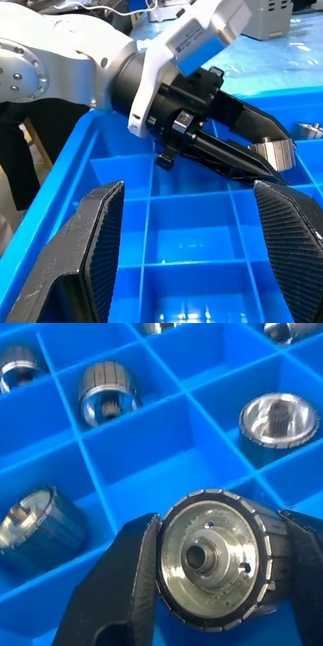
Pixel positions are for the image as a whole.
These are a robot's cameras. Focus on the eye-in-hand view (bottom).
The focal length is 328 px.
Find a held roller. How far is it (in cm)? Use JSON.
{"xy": [219, 561], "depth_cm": 9.0}
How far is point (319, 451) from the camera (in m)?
0.12
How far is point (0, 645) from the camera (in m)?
0.11
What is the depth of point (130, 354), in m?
0.18
